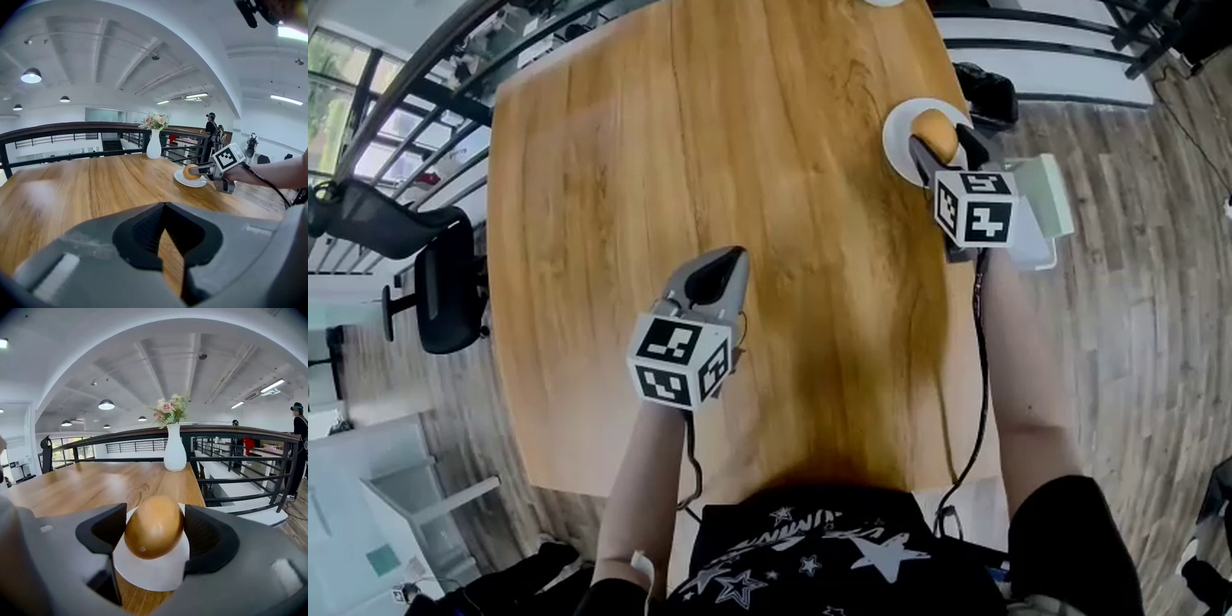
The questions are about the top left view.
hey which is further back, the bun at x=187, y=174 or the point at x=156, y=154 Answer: point at x=156, y=154
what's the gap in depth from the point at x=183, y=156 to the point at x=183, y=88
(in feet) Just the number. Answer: 6.3
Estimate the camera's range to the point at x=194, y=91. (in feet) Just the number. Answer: 13.2
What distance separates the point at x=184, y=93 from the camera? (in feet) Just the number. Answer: 14.8
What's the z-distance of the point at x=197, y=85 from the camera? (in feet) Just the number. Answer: 11.7
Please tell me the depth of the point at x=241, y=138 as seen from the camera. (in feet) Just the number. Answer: 11.0
